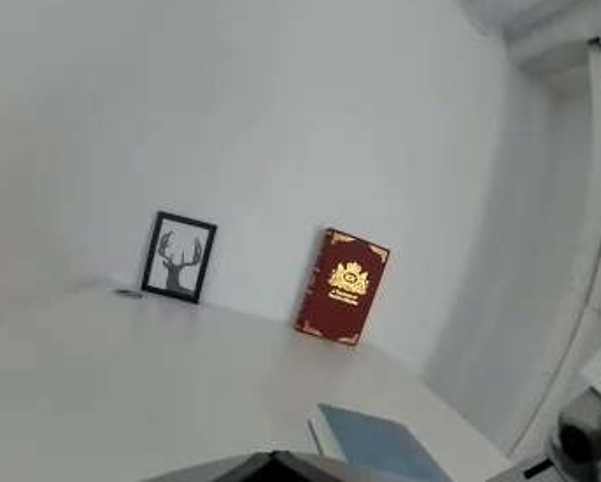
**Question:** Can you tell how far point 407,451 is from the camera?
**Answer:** roughly 248 millimeters

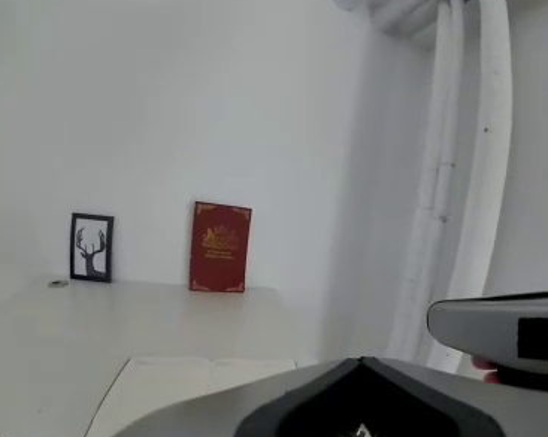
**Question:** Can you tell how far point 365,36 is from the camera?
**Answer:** roughly 806 millimeters

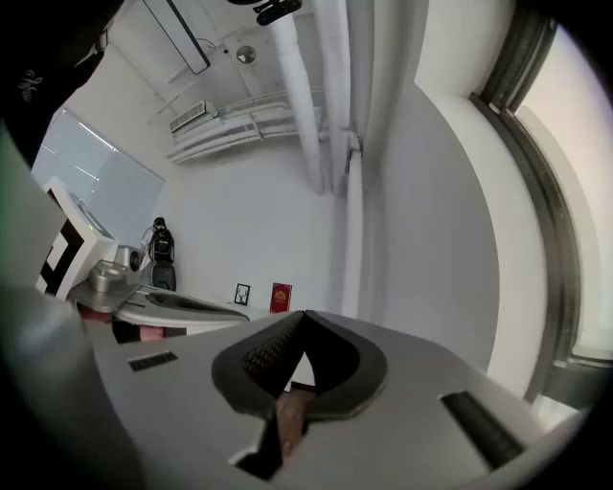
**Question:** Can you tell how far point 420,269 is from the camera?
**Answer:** roughly 420 millimeters

